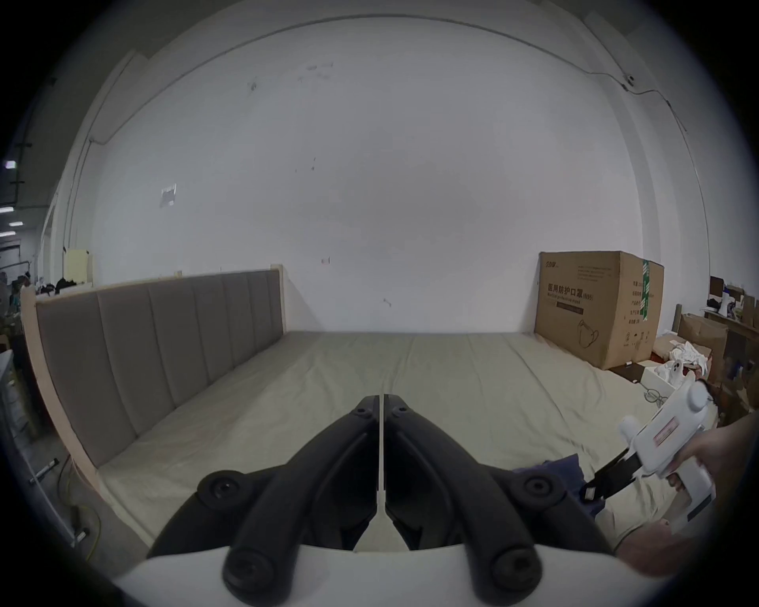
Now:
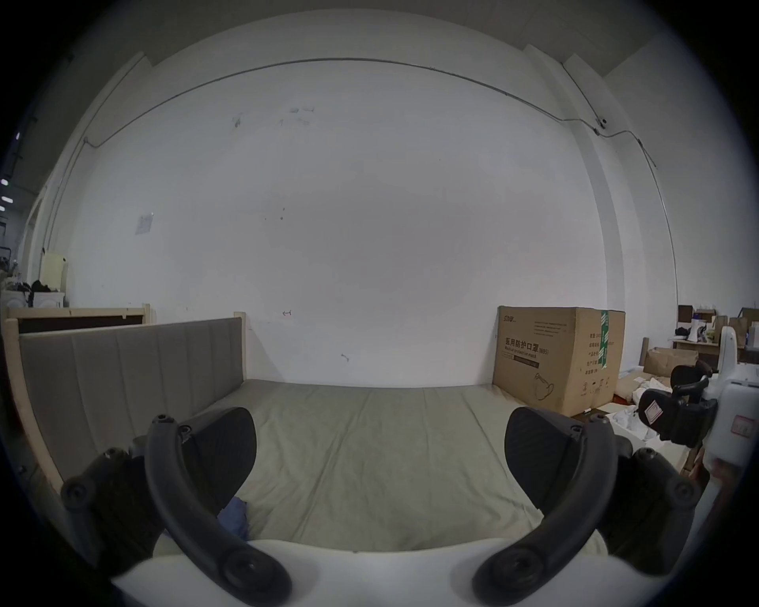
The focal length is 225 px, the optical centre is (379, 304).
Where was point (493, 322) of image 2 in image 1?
[534, 269]
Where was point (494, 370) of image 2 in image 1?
[536, 318]
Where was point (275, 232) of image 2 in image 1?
[307, 181]
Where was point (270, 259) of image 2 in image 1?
[305, 208]
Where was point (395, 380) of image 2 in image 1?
[438, 325]
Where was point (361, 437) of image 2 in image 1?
[412, 378]
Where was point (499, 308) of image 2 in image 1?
[541, 255]
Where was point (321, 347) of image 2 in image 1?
[363, 293]
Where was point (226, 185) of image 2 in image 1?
[250, 143]
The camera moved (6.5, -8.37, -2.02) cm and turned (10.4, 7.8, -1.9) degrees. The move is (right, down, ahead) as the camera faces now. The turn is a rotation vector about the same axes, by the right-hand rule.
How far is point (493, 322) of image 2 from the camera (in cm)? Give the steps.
In image 1: (534, 269)
Lens distortion: too large to triangulate
Depth ≈ 128.6 cm
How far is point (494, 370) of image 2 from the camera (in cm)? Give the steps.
In image 1: (536, 318)
Lens distortion: too large to triangulate
Depth ≈ 127.8 cm
